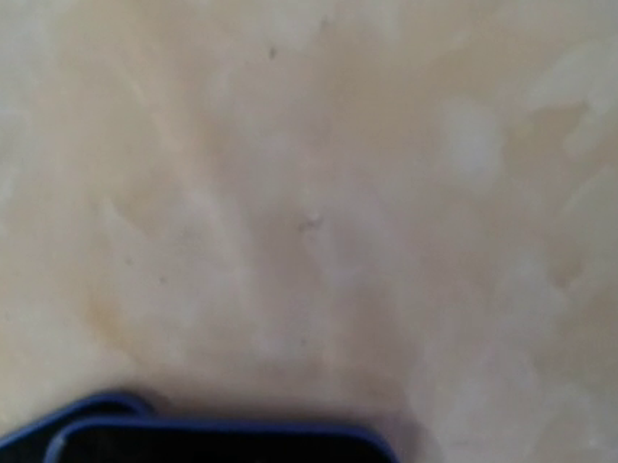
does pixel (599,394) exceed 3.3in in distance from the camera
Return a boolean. true
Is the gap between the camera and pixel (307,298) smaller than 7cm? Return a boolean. false
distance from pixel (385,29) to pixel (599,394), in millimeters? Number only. 90
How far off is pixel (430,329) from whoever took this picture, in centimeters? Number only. 15.0
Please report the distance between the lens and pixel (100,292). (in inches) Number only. 6.0
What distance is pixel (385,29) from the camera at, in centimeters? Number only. 15.3
